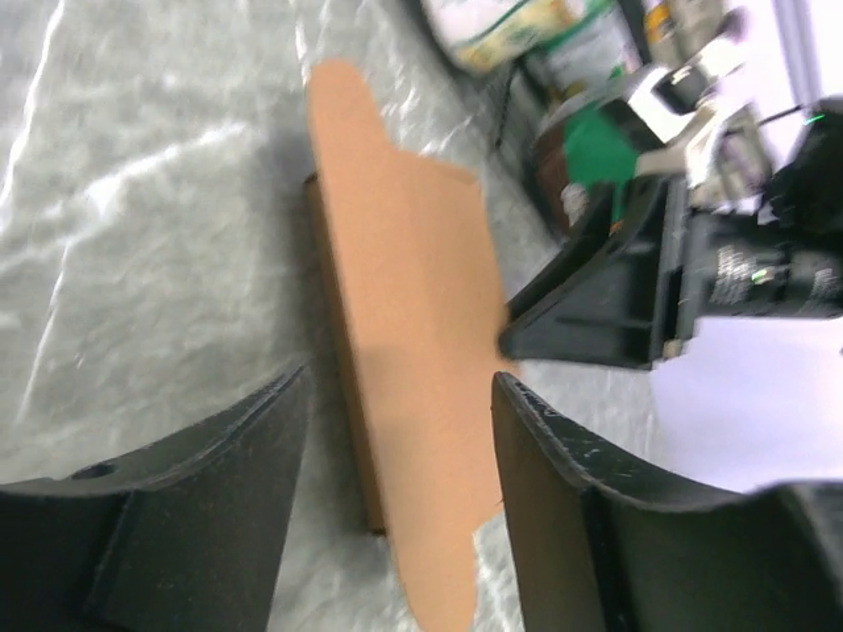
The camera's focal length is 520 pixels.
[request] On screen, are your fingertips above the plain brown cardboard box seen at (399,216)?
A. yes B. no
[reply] B
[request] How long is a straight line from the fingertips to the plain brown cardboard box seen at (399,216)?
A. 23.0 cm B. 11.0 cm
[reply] B
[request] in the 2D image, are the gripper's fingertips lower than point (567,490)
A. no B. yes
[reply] A
